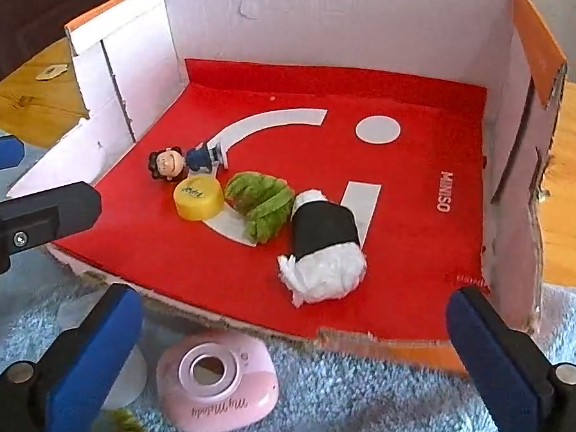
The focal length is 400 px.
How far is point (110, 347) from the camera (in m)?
0.087
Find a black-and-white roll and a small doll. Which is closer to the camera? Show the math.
Black-and-white roll: at (324, 266), depth ≈ 16.9 cm
Small doll: at (167, 164), depth ≈ 24.1 cm
Comparison: 16.9 < 24.1
Answer: black-and-white roll
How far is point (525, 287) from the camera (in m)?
0.127
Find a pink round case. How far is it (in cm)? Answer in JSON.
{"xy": [246, 391], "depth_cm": 13.6}
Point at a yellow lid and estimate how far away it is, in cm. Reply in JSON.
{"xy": [199, 193], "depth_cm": 22.4}
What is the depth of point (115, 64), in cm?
25.8
